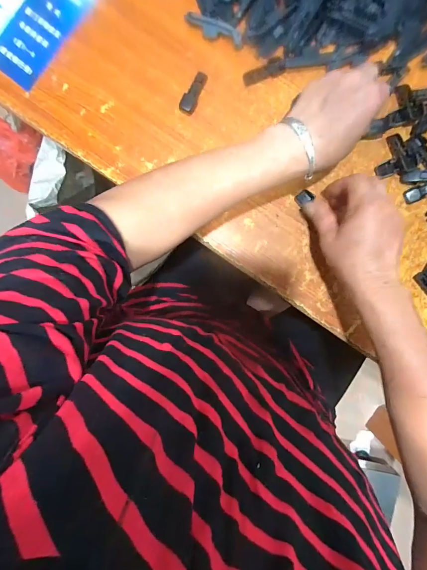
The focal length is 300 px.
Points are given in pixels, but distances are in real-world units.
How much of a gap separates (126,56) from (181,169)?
0.712ft

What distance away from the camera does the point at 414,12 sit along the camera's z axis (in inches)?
13.14

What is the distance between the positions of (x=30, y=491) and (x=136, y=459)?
0.050 metres

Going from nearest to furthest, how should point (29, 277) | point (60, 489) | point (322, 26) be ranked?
1. point (60, 489)
2. point (29, 277)
3. point (322, 26)

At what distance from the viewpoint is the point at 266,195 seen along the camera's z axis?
369 mm

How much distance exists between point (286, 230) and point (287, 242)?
0.015 meters

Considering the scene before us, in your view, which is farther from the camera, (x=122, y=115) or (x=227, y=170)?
(x=122, y=115)

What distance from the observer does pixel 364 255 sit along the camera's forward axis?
287mm

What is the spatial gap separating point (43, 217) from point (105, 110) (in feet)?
0.734

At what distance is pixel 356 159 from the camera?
0.368 meters

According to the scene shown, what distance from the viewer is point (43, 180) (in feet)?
1.729

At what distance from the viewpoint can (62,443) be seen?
0.139 m

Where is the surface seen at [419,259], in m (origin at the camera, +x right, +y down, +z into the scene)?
(0.255, -0.031, 0.365)

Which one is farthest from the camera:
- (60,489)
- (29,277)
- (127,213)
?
(127,213)

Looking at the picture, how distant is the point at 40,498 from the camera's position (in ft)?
0.394

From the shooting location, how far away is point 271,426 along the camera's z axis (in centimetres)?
23.0

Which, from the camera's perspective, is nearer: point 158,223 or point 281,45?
point 158,223

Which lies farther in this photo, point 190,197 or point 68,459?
point 190,197

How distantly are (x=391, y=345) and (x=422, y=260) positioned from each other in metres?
0.161

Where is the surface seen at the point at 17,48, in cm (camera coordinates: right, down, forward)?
(-24.9, -30.0, 37.6)

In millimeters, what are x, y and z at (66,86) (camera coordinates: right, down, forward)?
(-186, -252, 376)

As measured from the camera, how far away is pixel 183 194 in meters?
0.270

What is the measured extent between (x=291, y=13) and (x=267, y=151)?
0.209 m
